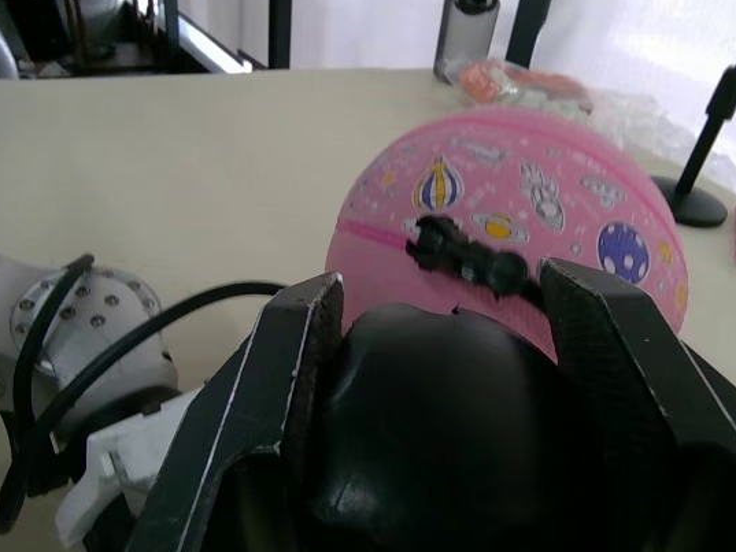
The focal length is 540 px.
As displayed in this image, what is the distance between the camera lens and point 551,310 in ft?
0.297

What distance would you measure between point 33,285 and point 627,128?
588 mm

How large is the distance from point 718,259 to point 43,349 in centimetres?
53.4

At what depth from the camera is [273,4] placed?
1401 millimetres

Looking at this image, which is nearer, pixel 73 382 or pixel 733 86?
pixel 73 382

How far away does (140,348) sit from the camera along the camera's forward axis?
21.3 centimetres

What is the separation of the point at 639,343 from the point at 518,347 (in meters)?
0.020

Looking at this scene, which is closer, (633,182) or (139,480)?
(139,480)

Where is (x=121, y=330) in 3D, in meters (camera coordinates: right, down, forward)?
(-0.100, 0.022, 0.220)

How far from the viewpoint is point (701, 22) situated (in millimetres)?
719

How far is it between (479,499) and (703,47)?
2.900 feet

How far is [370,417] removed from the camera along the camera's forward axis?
6.7 cm

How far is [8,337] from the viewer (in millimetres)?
212

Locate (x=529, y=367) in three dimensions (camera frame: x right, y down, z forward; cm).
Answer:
(2.4, 1.3, 7.7)

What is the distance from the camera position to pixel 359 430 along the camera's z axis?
0.217ft

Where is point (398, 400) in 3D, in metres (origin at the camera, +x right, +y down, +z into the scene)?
(0.004, 0.016, 0.068)

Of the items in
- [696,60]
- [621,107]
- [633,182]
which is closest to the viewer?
[633,182]

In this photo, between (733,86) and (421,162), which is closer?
(421,162)

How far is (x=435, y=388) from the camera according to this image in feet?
0.227

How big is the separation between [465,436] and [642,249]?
0.176m

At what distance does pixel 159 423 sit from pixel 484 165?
0.505ft

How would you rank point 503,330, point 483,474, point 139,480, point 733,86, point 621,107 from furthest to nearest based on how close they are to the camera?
point 621,107, point 733,86, point 139,480, point 503,330, point 483,474

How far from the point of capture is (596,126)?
59.8 cm
